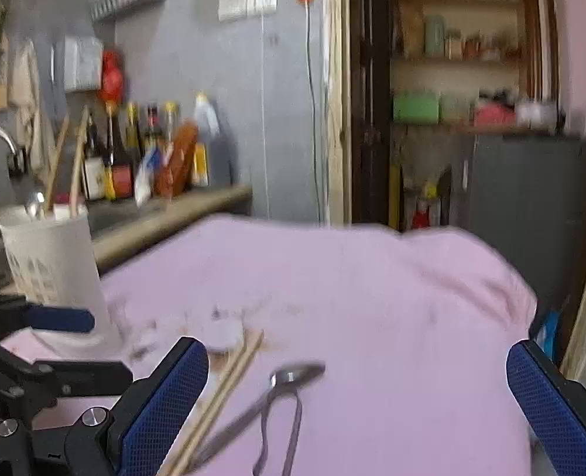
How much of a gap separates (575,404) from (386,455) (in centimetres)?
14.6

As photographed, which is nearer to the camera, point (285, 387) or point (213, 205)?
point (285, 387)

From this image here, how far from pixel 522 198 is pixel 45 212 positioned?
1.229 meters

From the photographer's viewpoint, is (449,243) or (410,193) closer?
(449,243)

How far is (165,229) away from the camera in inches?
25.90

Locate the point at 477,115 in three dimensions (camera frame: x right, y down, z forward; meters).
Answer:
(0.915, -0.630, 1.575)

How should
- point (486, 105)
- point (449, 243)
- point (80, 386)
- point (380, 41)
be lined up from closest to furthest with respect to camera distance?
point (80, 386)
point (449, 243)
point (380, 41)
point (486, 105)

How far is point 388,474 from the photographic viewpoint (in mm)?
162

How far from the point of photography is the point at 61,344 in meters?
0.273

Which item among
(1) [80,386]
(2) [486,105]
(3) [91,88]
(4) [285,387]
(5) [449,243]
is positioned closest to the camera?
(1) [80,386]

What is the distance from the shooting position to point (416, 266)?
1.293 ft

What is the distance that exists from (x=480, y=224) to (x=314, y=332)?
0.993 metres

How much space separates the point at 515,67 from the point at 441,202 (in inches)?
37.53

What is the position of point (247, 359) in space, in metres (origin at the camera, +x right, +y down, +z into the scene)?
(-0.040, 0.099, 0.284)

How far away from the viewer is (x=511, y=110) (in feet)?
4.825

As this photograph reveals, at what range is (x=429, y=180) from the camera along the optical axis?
79.02 inches

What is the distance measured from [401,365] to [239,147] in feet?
2.578

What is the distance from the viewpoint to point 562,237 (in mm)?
985

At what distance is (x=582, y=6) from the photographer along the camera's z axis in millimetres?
861

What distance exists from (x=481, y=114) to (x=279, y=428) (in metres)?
1.806

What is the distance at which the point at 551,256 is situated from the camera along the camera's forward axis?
1.019 metres

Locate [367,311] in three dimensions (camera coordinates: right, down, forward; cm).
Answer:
(6.9, 7.0, 33.0)

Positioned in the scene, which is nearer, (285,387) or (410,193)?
(285,387)
